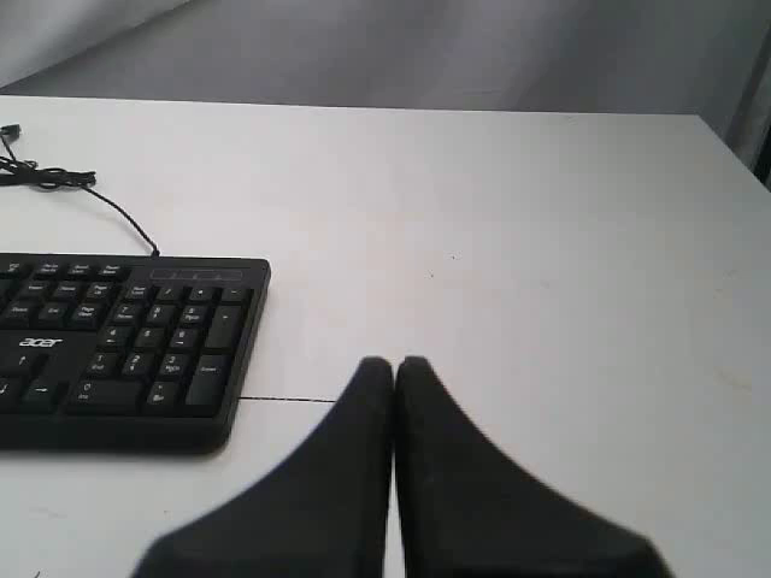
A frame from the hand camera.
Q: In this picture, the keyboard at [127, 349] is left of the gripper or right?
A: Left
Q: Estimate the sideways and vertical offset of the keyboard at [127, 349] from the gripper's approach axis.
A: 13.8 centimetres left and 8.2 centimetres down
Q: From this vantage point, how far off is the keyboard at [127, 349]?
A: 32.1 centimetres
